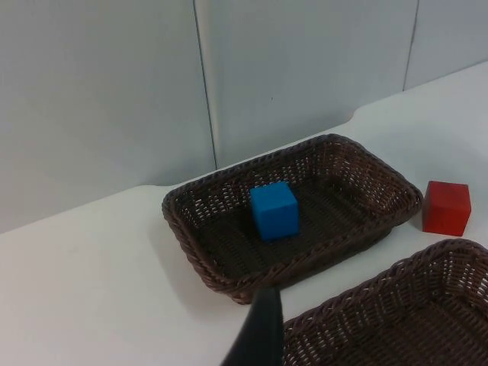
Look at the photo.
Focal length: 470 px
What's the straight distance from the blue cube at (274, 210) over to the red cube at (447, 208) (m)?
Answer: Just about 0.217 m.
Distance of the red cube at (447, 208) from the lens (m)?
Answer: Estimated at 0.588 m.
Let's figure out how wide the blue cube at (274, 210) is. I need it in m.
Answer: Close to 0.058 m.
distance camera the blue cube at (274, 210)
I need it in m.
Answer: Looks like 0.569 m.
